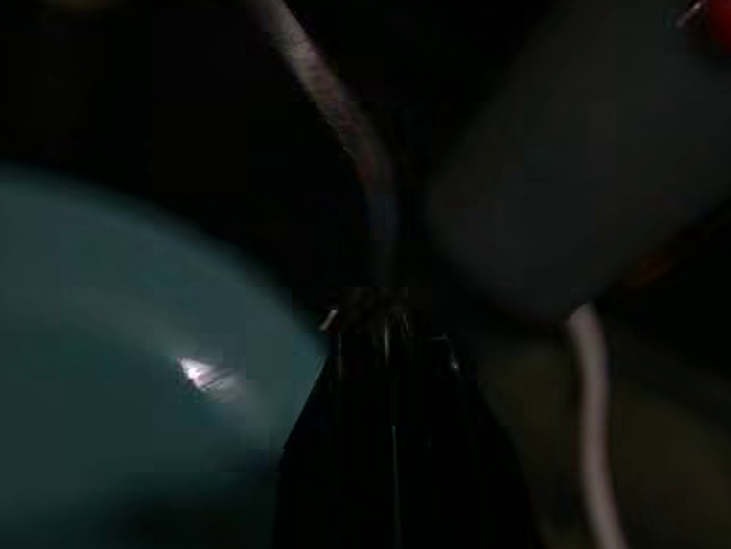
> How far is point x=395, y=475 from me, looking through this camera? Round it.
3 in
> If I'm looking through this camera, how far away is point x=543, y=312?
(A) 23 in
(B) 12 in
(B) 12 in
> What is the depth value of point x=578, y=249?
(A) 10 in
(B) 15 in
(A) 10 in
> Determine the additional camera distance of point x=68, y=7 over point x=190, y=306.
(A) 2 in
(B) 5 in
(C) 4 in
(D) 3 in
(C) 4 in
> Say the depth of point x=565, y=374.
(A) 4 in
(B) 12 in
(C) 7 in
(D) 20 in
(B) 12 in
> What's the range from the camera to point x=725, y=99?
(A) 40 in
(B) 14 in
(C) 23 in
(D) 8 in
(D) 8 in
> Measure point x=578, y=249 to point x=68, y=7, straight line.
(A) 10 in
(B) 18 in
(A) 10 in
